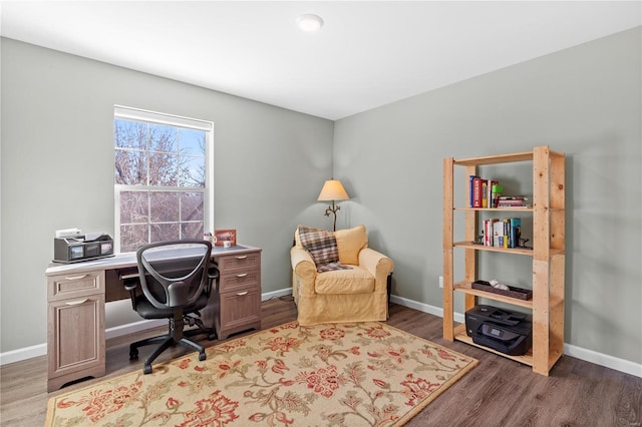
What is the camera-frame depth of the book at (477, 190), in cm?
260.9
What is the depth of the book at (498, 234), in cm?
249.2
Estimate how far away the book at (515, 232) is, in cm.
242.0
